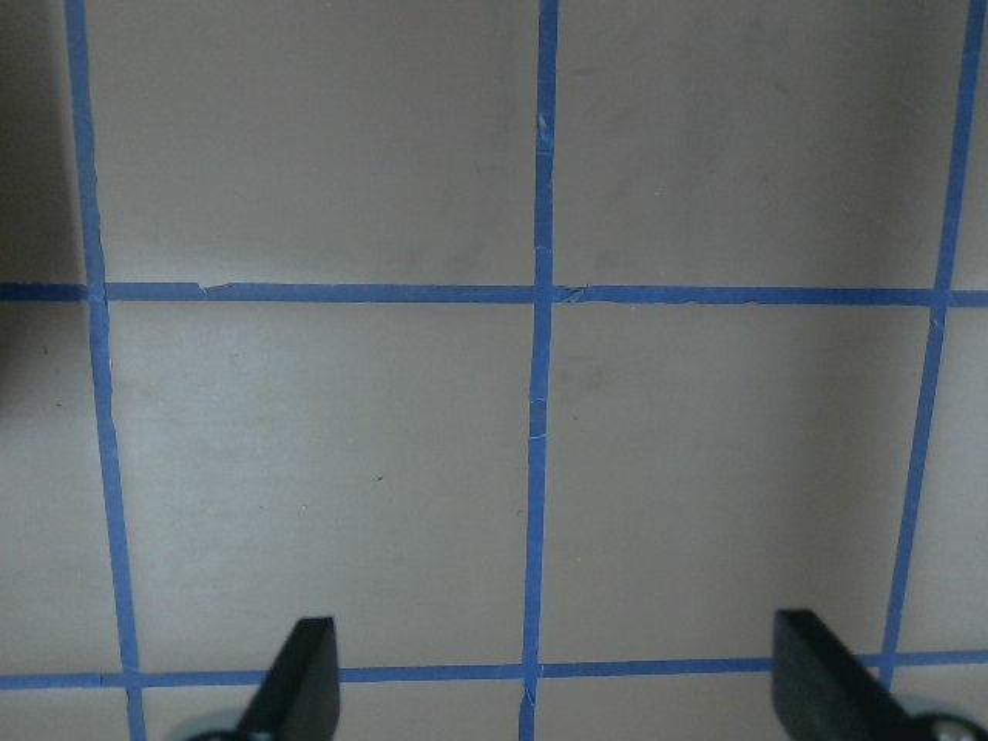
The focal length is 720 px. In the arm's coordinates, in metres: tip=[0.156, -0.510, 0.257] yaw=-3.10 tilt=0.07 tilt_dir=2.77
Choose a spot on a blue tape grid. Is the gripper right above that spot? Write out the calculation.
Blue tape grid: pixel (542, 294)
Where the gripper would land: (488, 404)
Offset right in the picture ≈ 0.034 m
Offset up in the picture ≈ 0.066 m
Picture right, in the arm's axes = (cos(yaw), sin(yaw)) = (cos(-3.10), sin(-3.10)) = (-0.999, -0.042)
Picture up, in the arm's axes = (-sin(yaw), cos(yaw)) = (0.042, -0.999)
Move = offset right × picture right + offset up × picture up = 0.034 × (-0.999, -0.042) + 0.066 × (0.042, -0.999) = (-0.031, -0.067) m
Goal = tip + move = (0.156, -0.510) + (-0.031, -0.067) = (0.125, -0.577) m
Distance to move = √((-0.031)² + (-0.067)²) = 0.074 m
Lined up (within 0.02 m)? 0.074 ≥ 0.02, so no
